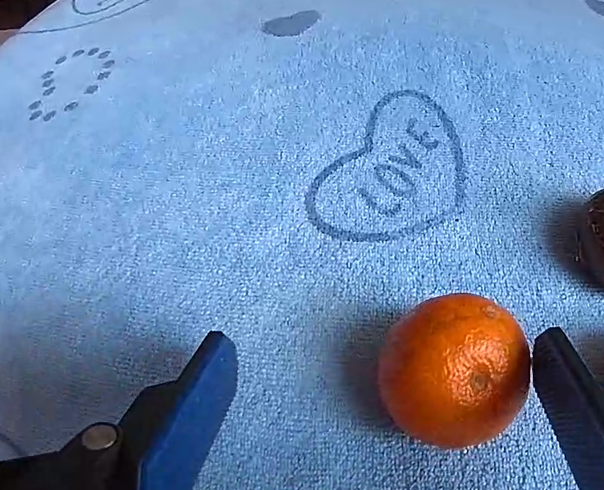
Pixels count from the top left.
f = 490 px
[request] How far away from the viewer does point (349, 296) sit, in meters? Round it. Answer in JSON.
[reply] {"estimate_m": 0.16}
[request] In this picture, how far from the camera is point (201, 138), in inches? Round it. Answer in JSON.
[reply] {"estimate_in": 8}
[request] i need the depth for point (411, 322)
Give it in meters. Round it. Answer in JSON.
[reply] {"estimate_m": 0.12}
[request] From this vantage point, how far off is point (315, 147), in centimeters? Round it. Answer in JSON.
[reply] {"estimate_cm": 20}
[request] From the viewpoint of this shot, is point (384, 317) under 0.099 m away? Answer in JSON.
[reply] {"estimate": false}
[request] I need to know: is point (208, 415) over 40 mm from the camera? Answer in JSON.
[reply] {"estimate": true}
